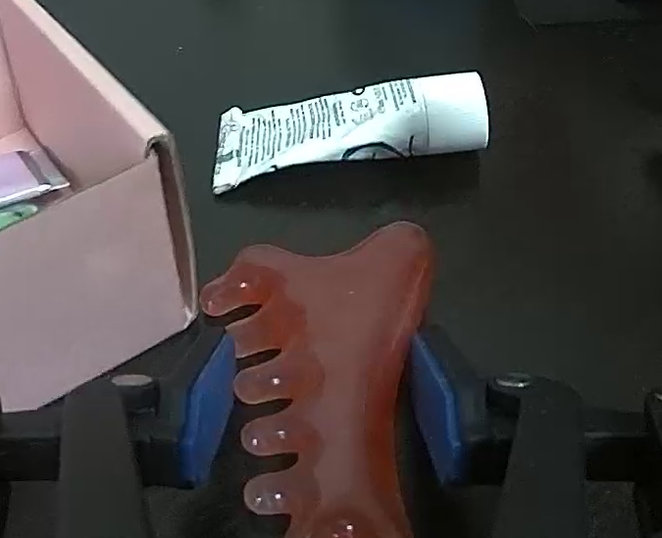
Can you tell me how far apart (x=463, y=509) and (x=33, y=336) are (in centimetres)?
9.7

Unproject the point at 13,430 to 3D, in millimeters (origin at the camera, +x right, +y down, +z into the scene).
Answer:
(-44, 24, 94)

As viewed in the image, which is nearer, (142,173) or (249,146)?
(142,173)

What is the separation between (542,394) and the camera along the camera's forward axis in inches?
3.89

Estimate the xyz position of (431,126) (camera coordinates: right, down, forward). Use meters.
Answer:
(0.030, -0.042, 0.215)

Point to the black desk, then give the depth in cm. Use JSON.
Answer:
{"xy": [517, 241], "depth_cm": 20.4}

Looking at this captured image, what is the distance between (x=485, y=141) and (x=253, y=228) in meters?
0.08

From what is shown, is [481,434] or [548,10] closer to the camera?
[481,434]

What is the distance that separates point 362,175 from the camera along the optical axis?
224 mm

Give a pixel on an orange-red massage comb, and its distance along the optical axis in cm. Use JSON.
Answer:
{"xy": [331, 349], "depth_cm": 14.4}

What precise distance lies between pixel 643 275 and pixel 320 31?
16.7 centimetres

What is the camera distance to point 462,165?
22.9cm

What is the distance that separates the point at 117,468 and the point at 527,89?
223 millimetres

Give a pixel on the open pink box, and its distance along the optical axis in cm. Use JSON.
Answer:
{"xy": [85, 290], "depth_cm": 15.1}

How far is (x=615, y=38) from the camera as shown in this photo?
11.27 inches

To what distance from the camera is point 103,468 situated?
0.259ft

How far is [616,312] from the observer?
185mm

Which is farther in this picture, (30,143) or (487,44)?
(487,44)

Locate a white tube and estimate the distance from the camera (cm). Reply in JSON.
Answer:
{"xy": [360, 128], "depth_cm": 21.5}

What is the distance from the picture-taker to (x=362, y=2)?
30.9cm

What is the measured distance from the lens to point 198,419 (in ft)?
0.35
